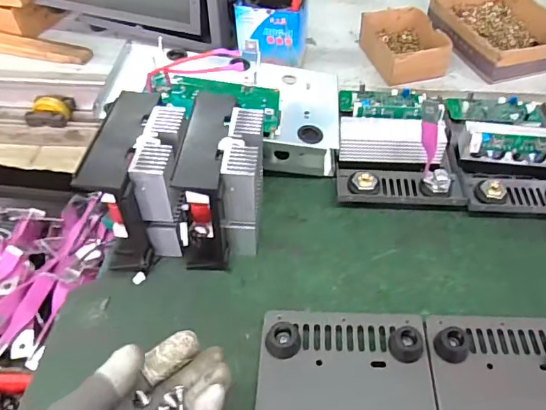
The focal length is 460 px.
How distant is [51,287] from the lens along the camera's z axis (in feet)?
1.741

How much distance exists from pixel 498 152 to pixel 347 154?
0.182 meters

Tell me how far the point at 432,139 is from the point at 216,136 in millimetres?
229

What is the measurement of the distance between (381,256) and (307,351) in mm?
141

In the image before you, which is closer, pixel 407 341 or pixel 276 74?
pixel 407 341

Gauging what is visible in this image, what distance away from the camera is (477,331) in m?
0.416

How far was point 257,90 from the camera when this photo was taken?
56.3 centimetres

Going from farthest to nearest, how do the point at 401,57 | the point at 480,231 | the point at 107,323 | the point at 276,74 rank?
1. the point at 401,57
2. the point at 276,74
3. the point at 480,231
4. the point at 107,323

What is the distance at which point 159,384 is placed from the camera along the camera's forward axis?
1.105 feet

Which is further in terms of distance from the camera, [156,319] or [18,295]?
[18,295]

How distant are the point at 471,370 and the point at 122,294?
33.6 centimetres

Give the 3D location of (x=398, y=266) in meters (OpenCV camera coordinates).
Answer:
(0.135, 0.066, 0.484)

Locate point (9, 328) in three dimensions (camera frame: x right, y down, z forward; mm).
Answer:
(-273, 129, 515)

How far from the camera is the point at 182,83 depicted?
559 mm

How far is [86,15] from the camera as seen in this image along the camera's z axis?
800 mm

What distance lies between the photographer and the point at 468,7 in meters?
0.805

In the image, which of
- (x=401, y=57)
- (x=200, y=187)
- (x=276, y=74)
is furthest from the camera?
(x=401, y=57)

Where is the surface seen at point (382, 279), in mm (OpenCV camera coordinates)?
(115, 77, 474)

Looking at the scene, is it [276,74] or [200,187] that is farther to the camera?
[276,74]

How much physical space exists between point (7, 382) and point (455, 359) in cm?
41.1

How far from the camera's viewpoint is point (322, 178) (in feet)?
1.874

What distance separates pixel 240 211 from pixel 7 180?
1.383 ft

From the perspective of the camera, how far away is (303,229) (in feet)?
1.709
